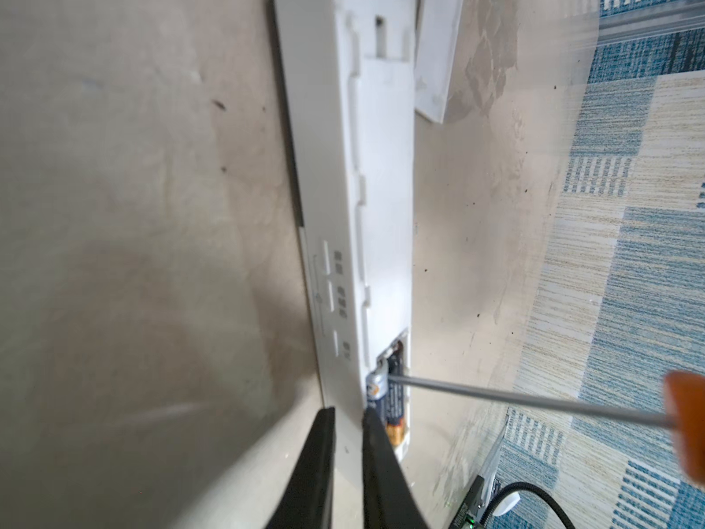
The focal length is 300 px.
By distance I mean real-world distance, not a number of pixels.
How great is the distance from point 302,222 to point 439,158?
0.299ft

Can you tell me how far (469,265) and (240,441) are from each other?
0.182 metres

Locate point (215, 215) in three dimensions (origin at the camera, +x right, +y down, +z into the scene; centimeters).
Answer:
(-3.1, -1.0, 6.6)

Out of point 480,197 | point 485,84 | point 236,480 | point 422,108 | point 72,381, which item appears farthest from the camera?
point 480,197

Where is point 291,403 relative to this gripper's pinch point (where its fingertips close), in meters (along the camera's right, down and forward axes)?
(-0.018, -0.005, 0.005)

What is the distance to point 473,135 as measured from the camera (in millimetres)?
174

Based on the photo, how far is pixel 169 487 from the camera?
7.2 centimetres

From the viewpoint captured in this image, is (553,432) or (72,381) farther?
(553,432)

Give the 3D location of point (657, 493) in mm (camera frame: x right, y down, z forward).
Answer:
(506, 354, 512)

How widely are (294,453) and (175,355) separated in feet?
0.205

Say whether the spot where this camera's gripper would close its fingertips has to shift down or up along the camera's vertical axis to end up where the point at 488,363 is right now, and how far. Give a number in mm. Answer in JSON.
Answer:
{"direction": "down", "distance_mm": 59}

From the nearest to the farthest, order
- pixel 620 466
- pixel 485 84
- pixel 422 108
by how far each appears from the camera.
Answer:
pixel 422 108, pixel 485 84, pixel 620 466

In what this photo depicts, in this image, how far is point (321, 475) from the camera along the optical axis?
0.229 feet

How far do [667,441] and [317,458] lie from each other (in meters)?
0.715

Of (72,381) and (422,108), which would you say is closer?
(72,381)

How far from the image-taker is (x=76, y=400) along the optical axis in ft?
0.178

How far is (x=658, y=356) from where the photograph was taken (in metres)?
0.512

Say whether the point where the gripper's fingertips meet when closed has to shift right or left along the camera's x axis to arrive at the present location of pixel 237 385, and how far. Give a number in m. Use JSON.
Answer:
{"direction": "left", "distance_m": 0.029}

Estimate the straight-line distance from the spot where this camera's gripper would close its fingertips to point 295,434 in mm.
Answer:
21

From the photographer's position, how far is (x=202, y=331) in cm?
7.0

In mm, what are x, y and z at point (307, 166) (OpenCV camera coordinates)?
(-11, -23, 73)

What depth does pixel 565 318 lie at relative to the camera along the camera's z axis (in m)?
0.590

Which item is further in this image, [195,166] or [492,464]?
[492,464]

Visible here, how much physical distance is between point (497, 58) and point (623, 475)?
0.700 meters

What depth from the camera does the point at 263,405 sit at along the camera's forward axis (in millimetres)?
90

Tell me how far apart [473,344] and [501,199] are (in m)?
0.123

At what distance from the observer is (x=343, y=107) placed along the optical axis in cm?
6.1
